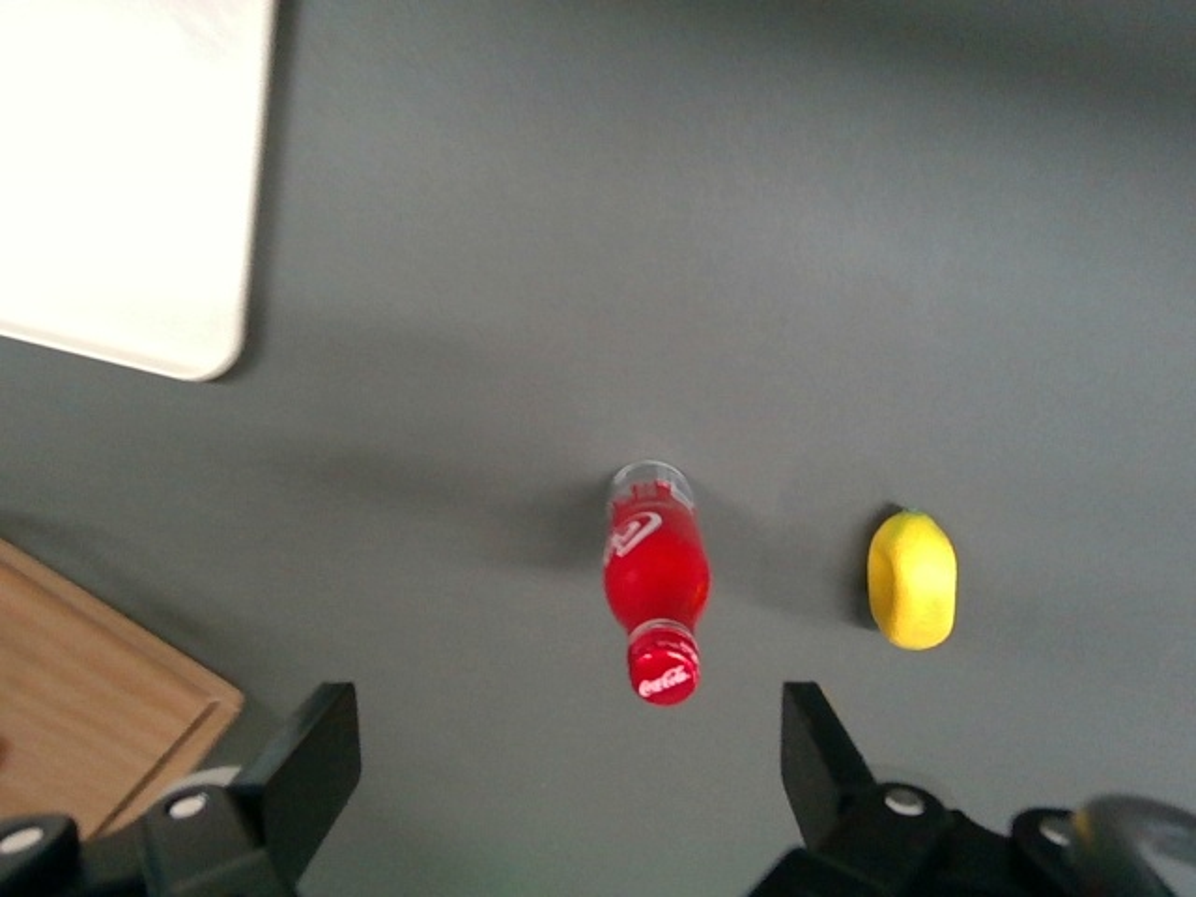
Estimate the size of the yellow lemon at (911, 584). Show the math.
True span ≈ 8.2 cm
Edges: (911, 511), (911, 649)
Span in pixels = 649 − 511 = 138 px
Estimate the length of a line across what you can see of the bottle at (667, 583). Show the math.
True span ≈ 4.8 cm
Edges: (604, 583), (709, 583)
Span in pixels = 709 − 604 = 105 px
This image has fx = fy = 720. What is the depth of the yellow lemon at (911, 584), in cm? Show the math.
Depth = focal length × true span ÷ span in pixels = 720 × 8.2 ÷ 138 = 42.8 cm
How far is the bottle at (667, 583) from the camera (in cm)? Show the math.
Depth = focal length × true span ÷ span in pixels = 720 × 4.8 ÷ 105 = 32.9 cm
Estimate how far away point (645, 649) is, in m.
0.277
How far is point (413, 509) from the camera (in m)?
0.453
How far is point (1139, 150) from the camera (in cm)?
38.4
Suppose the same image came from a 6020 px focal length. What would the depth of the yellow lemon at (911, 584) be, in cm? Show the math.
Depth = focal length × true span ÷ span in pixels = 6020 × 8.2 ÷ 138 = 357.7 cm
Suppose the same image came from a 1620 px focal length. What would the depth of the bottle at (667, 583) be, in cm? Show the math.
Depth = focal length × true span ÷ span in pixels = 1620 × 4.8 ÷ 105 = 74.1 cm
